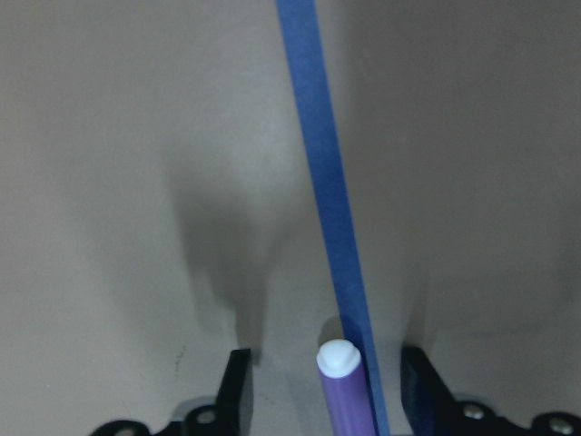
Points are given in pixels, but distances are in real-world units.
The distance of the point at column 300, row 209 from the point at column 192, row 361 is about 0.08 metres.
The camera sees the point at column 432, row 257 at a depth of 0.14 metres.
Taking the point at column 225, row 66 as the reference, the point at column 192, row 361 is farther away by 0.04 metres.
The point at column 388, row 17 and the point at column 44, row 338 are 0.17 metres apart.
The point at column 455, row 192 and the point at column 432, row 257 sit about 0.02 metres from each other.
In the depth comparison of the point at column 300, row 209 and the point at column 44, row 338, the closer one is the point at column 300, row 209.
